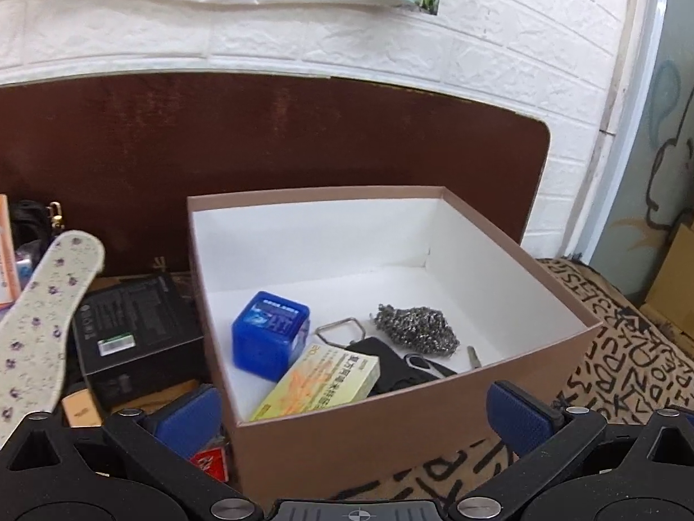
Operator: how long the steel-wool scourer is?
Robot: around 8.1 centimetres
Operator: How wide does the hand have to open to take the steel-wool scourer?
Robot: around 4.5 centimetres
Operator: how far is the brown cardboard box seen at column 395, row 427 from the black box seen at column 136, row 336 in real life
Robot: around 20.8 centimetres
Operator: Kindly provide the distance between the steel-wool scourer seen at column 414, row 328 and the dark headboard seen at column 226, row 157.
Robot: around 26.3 centimetres
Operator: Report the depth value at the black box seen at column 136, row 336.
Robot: around 29.7 centimetres
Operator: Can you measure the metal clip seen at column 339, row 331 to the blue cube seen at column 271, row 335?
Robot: around 10.6 centimetres
